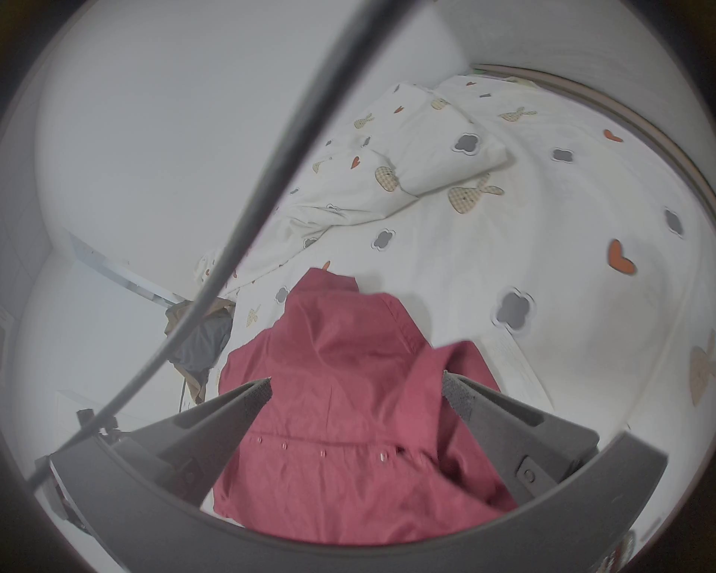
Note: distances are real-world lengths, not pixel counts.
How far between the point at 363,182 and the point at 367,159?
8.7 cm

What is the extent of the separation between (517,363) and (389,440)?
0.15 metres

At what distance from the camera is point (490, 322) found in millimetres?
171

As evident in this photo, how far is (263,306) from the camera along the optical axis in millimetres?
518

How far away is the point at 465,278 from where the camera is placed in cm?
20.8

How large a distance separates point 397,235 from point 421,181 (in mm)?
95

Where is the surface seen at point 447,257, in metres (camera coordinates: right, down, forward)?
(0.116, -0.037, 0.235)

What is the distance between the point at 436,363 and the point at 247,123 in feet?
3.45

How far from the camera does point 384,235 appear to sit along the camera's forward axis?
32.8 centimetres

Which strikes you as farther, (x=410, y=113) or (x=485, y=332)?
(x=410, y=113)

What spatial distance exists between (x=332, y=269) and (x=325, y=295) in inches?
7.01

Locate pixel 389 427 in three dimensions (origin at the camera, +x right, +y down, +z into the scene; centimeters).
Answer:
(3.1, 13.7, 16.1)

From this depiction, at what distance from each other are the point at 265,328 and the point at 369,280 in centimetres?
31.3

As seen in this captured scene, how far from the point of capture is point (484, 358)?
6.26 inches

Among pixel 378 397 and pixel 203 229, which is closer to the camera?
pixel 378 397

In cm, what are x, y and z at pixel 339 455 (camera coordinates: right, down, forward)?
(-2.3, 21.1, 19.2)

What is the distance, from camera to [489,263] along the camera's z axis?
0.20m

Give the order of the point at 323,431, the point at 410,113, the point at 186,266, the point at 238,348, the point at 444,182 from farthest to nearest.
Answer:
the point at 186,266, the point at 238,348, the point at 410,113, the point at 444,182, the point at 323,431

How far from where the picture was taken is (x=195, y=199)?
85.9 cm

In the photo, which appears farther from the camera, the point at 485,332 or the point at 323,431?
the point at 323,431

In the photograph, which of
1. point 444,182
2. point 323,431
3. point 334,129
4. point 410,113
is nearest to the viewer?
point 323,431

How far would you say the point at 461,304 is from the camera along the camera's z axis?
0.651 ft

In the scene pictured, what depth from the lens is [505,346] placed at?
15.2cm
